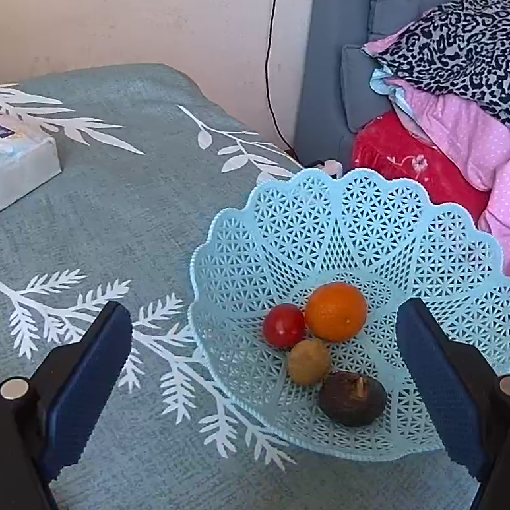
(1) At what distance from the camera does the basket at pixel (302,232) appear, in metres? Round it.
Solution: It's roughly 0.31 m from the lens.
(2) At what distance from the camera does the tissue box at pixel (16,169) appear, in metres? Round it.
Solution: It's roughly 0.32 m from the lens.
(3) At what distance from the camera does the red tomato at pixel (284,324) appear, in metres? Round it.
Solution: It's roughly 0.24 m from the lens.
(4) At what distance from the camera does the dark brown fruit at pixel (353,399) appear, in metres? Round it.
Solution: It's roughly 0.20 m from the lens.
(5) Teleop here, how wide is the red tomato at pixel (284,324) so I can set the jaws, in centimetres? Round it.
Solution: Around 3 cm across.
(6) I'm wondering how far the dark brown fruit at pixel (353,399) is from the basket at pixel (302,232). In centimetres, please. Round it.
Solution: Approximately 14 cm.
